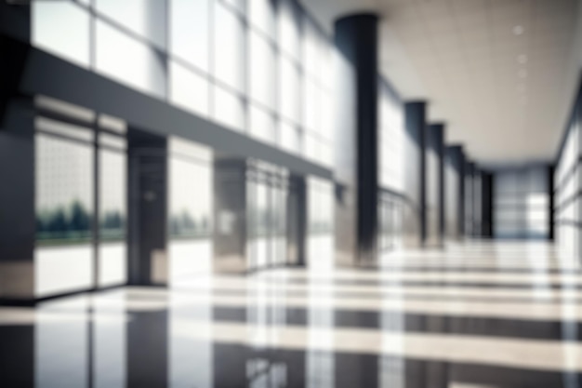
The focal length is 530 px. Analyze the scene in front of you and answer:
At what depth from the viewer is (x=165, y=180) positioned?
1277 cm

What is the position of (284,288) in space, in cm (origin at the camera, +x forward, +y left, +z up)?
(1202, 16, -216)

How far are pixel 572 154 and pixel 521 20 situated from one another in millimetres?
10809

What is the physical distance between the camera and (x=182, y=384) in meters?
5.02

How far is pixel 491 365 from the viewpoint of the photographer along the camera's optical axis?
577 cm

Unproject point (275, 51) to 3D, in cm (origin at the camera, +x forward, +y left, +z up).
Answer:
(1702, 49, 459)

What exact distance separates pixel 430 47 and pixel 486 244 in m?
23.6

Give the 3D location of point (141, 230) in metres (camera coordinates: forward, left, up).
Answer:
(12.74, 3.61, -0.88)

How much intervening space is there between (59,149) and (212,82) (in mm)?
4107

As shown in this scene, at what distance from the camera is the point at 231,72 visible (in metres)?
14.8

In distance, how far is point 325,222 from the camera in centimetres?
2312

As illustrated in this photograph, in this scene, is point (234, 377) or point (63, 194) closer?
point (234, 377)

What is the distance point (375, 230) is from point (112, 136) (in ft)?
30.6

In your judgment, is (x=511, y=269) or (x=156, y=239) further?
(x=511, y=269)

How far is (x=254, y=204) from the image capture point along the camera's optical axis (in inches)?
637

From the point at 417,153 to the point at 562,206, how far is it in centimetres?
1097

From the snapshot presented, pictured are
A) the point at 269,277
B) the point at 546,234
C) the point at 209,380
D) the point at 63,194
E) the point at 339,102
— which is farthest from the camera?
the point at 546,234

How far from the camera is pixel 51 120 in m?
9.62

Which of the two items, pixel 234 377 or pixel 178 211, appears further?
pixel 178 211

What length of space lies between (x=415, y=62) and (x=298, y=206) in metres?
7.71

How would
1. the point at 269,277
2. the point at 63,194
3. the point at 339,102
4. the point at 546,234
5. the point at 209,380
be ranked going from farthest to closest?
the point at 546,234 → the point at 339,102 → the point at 269,277 → the point at 63,194 → the point at 209,380

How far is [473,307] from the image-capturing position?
9.80 metres

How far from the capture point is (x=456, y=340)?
7090mm
